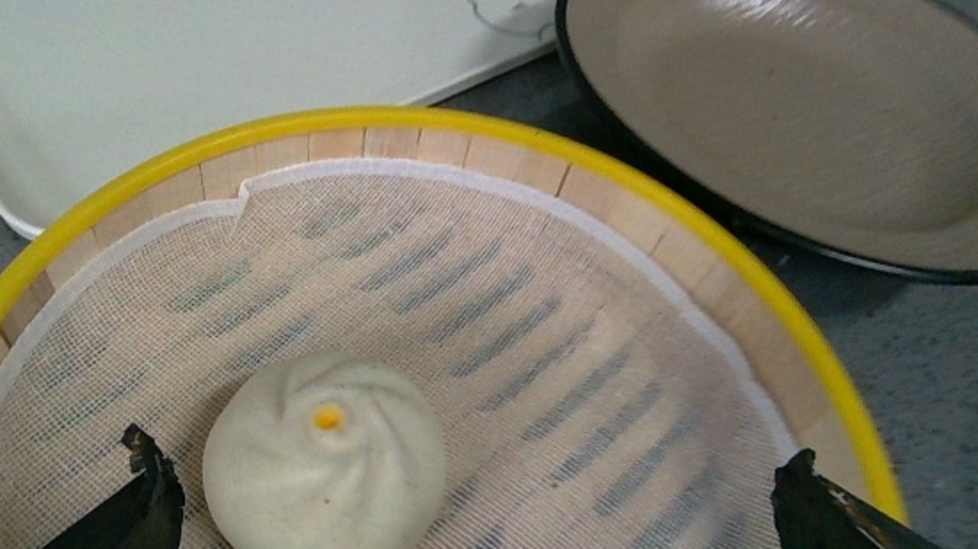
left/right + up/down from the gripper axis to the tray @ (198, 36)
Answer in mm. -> Left: 107 millimetres, up: 26 millimetres.
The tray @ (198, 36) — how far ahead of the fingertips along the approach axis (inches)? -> 11.2 inches.
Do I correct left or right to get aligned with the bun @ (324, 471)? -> Left.
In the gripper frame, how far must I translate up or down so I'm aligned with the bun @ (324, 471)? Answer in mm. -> Down: 31 millimetres.
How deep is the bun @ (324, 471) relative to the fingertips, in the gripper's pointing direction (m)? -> 0.040 metres.
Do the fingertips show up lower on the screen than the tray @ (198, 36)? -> Yes.
